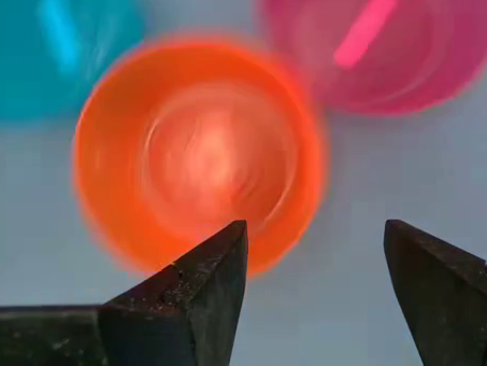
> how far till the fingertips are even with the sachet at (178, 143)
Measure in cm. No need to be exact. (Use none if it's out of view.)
none
